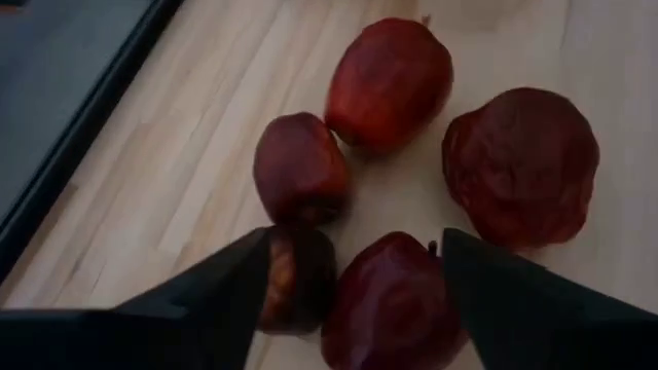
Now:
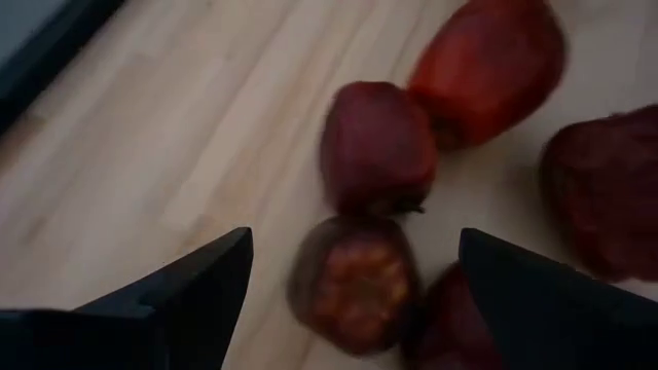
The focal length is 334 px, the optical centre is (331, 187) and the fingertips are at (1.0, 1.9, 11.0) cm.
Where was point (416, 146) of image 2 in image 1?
[320, 162]
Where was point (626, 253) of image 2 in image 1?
[506, 224]
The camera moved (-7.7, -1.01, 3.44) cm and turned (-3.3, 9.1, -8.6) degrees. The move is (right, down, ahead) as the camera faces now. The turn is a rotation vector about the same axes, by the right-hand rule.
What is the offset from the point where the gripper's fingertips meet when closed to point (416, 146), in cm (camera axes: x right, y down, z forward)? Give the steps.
Match in image 1: (320, 162)
Lens distortion: small
With the camera's turn undone = (320, 162) rotated by (3.3, -9.1, 8.6) degrees = (272, 137)
Parallax in x = 272 - 416 = -144 px
Pixels from centre = 272 - 331 = -59 px
Depth = (focal length × move right - pixels from centre × move ahead) / parallax = (334 × (-7.7) - (-59) × 3.44) / (-144) = (-2571.8 - (-202.96)) / (-144) = -2368.84 / (-144) = 16.5 cm
Right of the camera = (x - centre x) × depth / focal length = (416 - 331) × 16.5 / 334 = 4.2 cm
Down from the camera = (y - centre y) × depth / focal length = (146 - 187) × 16.5 / 334 = -2.0 cm
Offset = (right, down, depth) - fingertips = (4.2, -2.0, 16.5) - (1.0, 1.9, 11.0) = (3.2, -3.9, 5.5) cm
Between the fingers? no
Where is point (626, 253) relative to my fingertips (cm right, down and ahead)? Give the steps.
Match in image 1: (506, 224)
Lens distortion: small
With the camera's turn undone = (506, 224) rotated by (3.3, -9.1, 8.6) degrees = (437, 223)
Parallax in x = 437 - 626 = -189 px
Pixels from centre = 437 - 331 = 106 px
Depth = (focal length × move right - pixels from centre × move ahead) / parallax = (334 × (-7.7) - 106 × 3.44) / (-189) = (-2571.8 - 364.64) / (-189) = -2936.44 / (-189) = 15.5 cm
Right of the camera ≈ 13.9 cm
Down from the camera ≈ 3.1 cm
Offset = (right, down, depth) - fingertips = (13.9, 3.1, 15.5) - (1.0, 1.9, 11.0) = (12.9, 1.2, 4.5) cm
Between the fingers? no
